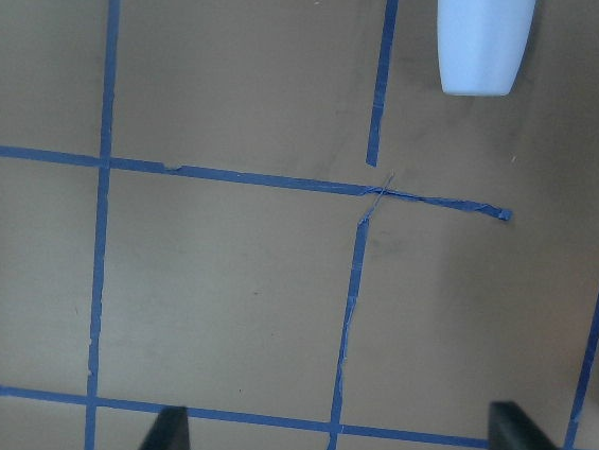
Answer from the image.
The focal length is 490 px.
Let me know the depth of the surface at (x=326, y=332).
About 19 inches.

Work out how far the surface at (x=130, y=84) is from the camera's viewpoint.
Close to 17 inches.

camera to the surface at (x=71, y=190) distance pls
Estimated at 18 inches.

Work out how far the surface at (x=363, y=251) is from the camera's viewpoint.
Around 18 inches.

